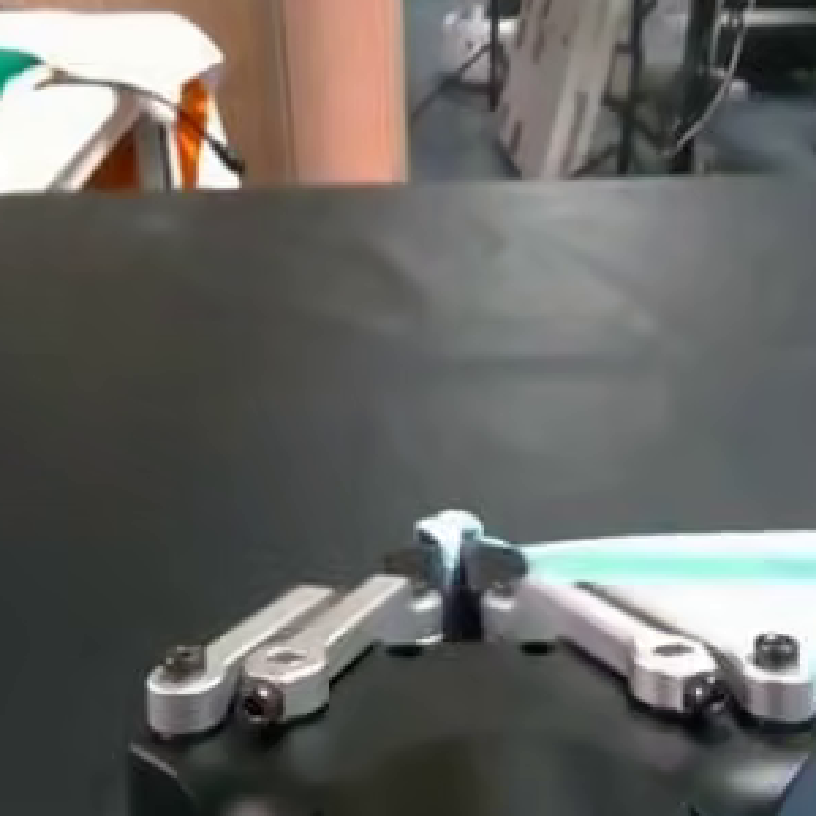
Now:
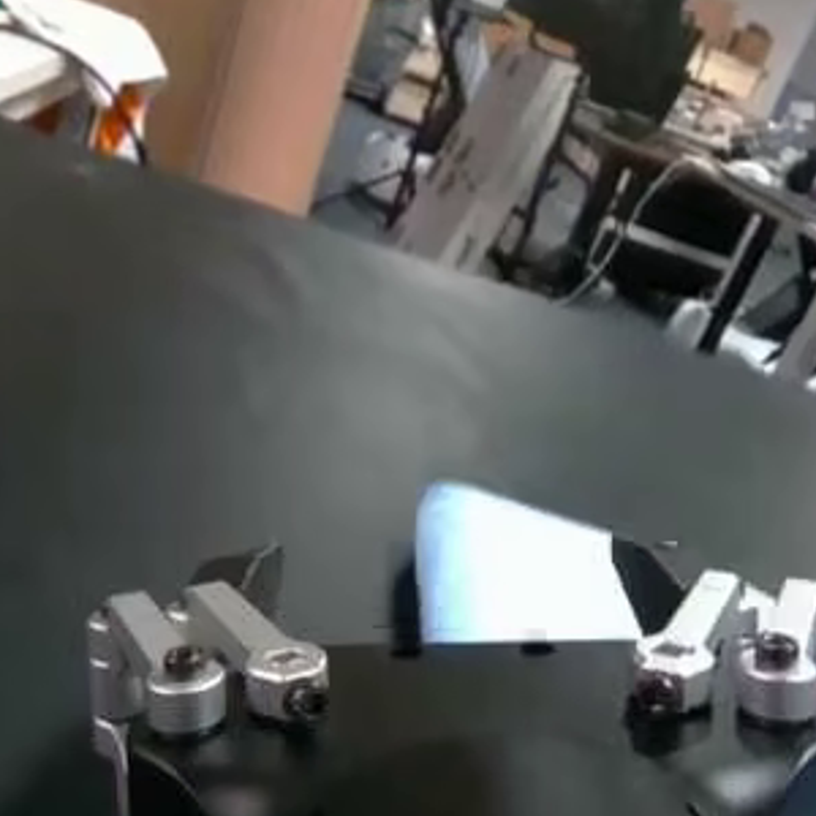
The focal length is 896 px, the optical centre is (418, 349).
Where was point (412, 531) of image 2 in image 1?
hidden
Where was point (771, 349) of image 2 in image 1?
out of view
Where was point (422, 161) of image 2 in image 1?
[506, 28]
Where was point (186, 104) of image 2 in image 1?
[256, 67]
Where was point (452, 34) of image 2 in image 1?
out of view
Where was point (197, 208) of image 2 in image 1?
[284, 218]
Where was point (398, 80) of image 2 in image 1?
out of view
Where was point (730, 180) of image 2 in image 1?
out of view
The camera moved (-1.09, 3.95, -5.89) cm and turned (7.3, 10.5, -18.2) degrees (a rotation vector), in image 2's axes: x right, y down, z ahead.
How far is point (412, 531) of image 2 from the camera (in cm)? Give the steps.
Match in image 1: hidden, so can't triangulate
Estimated depth ≈ 30.9 cm
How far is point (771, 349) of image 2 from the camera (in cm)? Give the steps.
Match in image 1: out of view, so can't triangulate
Estimated depth ≈ 284.4 cm
